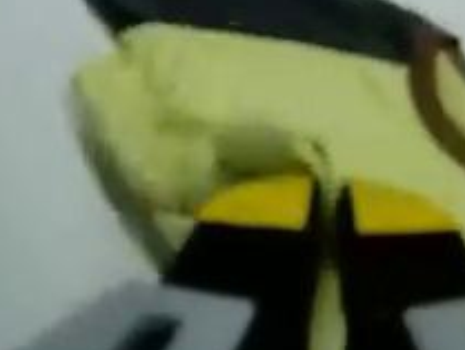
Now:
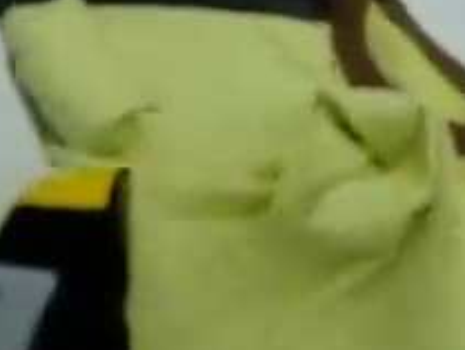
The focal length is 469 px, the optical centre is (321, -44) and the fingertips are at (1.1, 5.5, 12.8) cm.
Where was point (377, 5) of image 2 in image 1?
[444, 54]
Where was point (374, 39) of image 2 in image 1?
[442, 83]
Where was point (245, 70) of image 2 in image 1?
[342, 105]
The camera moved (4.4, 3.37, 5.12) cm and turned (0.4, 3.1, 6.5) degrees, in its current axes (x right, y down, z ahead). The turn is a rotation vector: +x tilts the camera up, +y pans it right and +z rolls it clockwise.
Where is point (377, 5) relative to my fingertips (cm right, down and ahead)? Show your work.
Match in image 1: (444, 54)
Lens distortion: too large to triangulate
Depth ≈ 26.3 cm
Right of the camera = (x - centre x) × depth / focal length = (377 - 321) × 26.3 / 469 = 3.1 cm
Down from the camera = (y - centre y) × depth / focal length = (5 - (-44)) × 26.3 / 469 = 2.7 cm
From the fingertips = (right, down, depth) - fingertips = (3.1, 2.7, 26.3) - (1.1, 5.5, 12.8) = (2.0, -2.8, 13.5) cm
If I closed now, would that point be between the fingertips? no
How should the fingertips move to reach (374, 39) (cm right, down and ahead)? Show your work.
Match in image 1: (442, 83)
Lens distortion: too large to triangulate
Depth ≈ 24.3 cm
Right of the camera = (x - centre x) × depth / focal length = (374 - 321) × 24.3 / 469 = 2.7 cm
Down from the camera = (y - centre y) × depth / focal length = (39 - (-44)) × 24.3 / 469 = 4.3 cm
From the fingertips = (right, down, depth) - fingertips = (2.7, 4.3, 24.3) - (1.1, 5.5, 12.8) = (1.6, -1.2, 11.5) cm
If I closed now, would that point be between the fingertips? no
